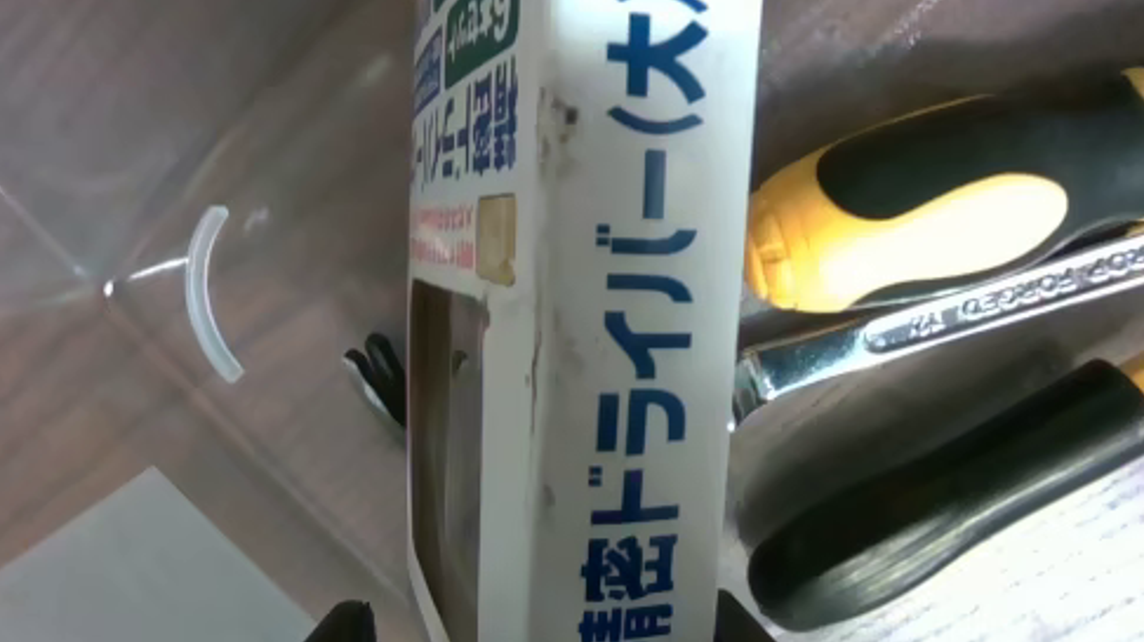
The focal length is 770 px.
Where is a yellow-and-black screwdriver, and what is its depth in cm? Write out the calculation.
Position in the image: (872, 539)
Endpoints: (1012, 407), (1059, 497)
Size in the image = sqrt((1059 - 1012)**2 + (497 - 407)**2) = 102 px
Physical size ~ 1.8 cm
Distance = focal length * physical size / size in the image = 770 * 1.8 / 102 = 13.6 cm
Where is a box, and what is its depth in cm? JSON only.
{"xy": [584, 34], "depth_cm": 6.5}
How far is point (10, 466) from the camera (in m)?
0.188
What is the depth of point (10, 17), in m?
0.155
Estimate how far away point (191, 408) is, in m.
0.175
